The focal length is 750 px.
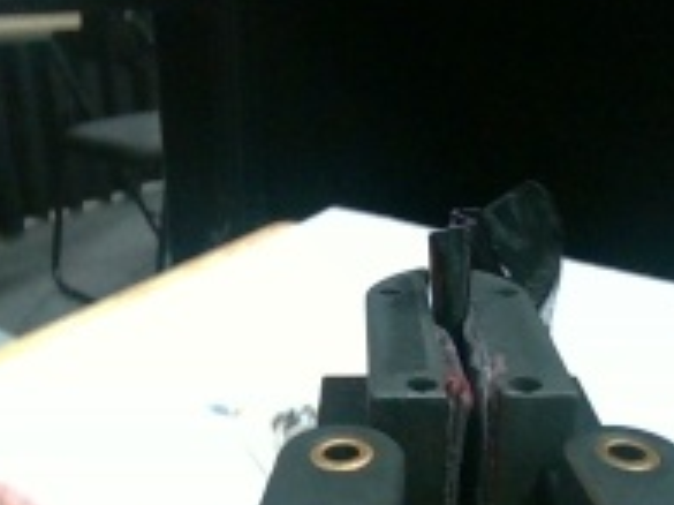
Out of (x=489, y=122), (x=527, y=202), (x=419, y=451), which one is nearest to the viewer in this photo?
(x=419, y=451)

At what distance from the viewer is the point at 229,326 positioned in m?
0.530

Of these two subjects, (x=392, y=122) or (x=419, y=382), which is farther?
(x=392, y=122)

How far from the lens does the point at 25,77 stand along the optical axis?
2376 mm

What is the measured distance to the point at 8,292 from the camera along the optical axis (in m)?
2.046

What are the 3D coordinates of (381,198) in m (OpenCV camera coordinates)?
(0.092, -0.106, 1.530)

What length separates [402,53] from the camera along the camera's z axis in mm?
1422

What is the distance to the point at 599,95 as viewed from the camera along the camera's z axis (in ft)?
4.048

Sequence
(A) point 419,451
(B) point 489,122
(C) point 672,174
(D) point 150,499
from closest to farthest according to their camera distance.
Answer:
(A) point 419,451 < (D) point 150,499 < (C) point 672,174 < (B) point 489,122

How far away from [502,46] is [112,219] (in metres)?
1.683

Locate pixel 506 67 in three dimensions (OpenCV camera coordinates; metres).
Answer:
(0.294, -0.318, 1.316)

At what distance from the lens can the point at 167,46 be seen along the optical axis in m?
1.538

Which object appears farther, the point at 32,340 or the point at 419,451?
the point at 32,340

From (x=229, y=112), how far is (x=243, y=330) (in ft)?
3.756

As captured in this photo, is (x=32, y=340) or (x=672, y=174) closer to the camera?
(x=32, y=340)

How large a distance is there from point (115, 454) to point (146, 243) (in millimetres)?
2080

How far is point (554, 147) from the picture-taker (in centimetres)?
129.2

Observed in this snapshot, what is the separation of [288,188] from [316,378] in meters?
1.231

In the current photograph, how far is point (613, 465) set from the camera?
0.223 feet

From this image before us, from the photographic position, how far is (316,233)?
0.718m

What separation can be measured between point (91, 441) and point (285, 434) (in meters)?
0.105

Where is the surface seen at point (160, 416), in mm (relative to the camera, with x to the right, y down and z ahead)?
(-99, 93, 423)

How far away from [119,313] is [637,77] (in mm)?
964
